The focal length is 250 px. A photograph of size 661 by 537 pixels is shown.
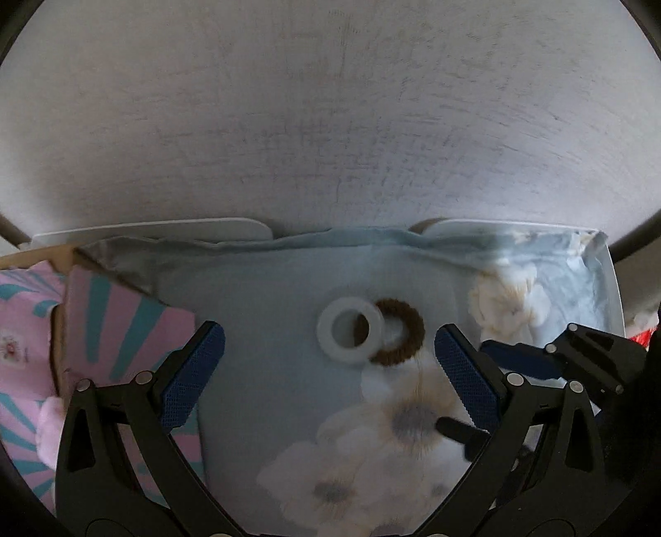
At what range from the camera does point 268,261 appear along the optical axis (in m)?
0.156

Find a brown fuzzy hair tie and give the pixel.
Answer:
(398, 338)

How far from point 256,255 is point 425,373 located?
130 mm

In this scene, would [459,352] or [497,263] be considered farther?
[497,263]

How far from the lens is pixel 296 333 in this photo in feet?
0.465

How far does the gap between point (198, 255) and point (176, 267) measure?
0.059 ft

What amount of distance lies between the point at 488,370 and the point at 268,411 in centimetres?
11.3

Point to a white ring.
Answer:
(350, 335)

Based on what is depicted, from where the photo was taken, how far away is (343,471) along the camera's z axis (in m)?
0.111

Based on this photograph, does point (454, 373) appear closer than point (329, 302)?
Yes

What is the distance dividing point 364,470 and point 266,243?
0.154 metres

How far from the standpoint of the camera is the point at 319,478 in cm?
10.9

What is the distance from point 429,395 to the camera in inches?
5.32

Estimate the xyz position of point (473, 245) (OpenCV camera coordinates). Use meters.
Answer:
(0.110, -0.016, 0.171)

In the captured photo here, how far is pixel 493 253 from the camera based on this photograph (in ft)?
0.564

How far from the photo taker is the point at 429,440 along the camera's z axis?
0.121 meters

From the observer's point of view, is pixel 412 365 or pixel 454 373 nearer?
pixel 454 373

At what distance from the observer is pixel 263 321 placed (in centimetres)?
14.3

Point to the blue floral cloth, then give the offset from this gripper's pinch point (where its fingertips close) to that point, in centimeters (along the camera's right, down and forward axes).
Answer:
(269, 313), offset (-3.4, -0.7, 1.4)

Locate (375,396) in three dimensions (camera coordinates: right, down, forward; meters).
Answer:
(0.028, 0.076, 0.133)
